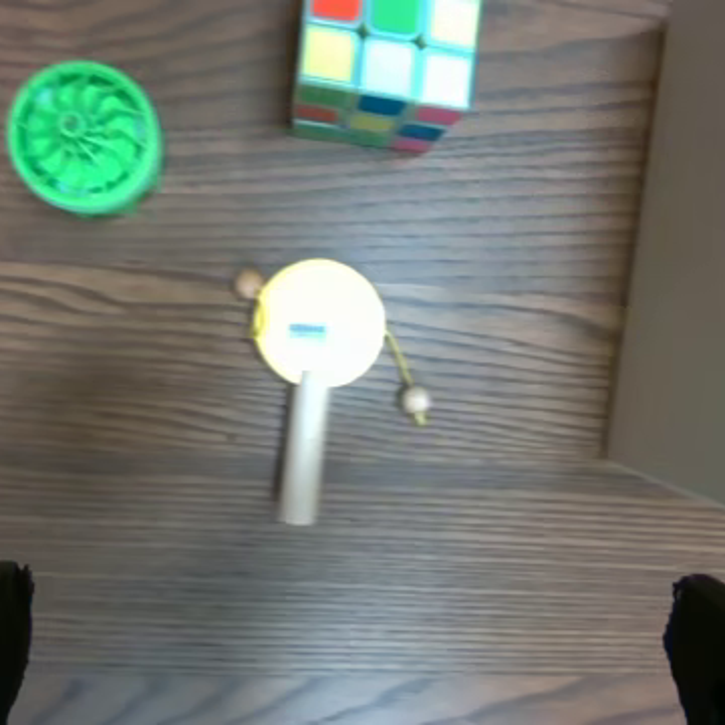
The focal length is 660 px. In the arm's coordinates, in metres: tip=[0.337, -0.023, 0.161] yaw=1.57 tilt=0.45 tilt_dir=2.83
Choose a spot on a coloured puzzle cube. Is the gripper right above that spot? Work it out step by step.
Coloured puzzle cube: at (387, 49)
Spot straight below the gripper: (290, 437)
Error right in the picture ≈ 0.027 m
Error up in the picture ≈ 0.129 m
Picture right, in the arm's axes = (cos(yaw), sin(yaw)) = (cos(1.57), sin(1.57)) = (0.001, 1.000)
Picture up, in the arm's axes = (-sin(yaw), cos(yaw)) = (-1.000, 0.001)
Move = error right · picture right + error up · picture up = 0.027 · (0.001, 1.000) + 0.129 · (-1.000, 0.001) = (-0.129, 0.027) m
New position = tip + move = (0.337, -0.023) + (-0.129, 0.027) = (0.208, 0.004) m
Distance to move = √((-0.129)² + 0.027²) = 0.132 m
Lined up (within 0.02 m)? 0.132 ≥ 0.02, so no
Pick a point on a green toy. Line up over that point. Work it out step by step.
Green toy: at (83, 133)
Spot straight below the gripper: (290, 437)
Error right in the picture ≈ -0.073 m
Error up in the picture ≈ 0.108 m
Picture right, in the arm's axes = (cos(yaw), sin(yaw)) = (cos(1.57), sin(1.57)) = (0.001, 1.000)
Picture up, in the arm's axes = (-sin(yaw), cos(yaw)) = (-1.000, 0.001)
Move = error right · picture right + error up · picture up = -0.073 · (0.001, 1.000) + 0.108 · (-1.000, 0.001) = (-0.108, -0.073) m
New position = tip + move = (0.337, -0.023) + (-0.108, -0.073) = (0.229, -0.096) m
Distance to move = √((-0.108)² + (-0.073)²) = 0.130 m
Lined up before the move (within 0.02 m)? 0.130 ≥ 0.02, so no
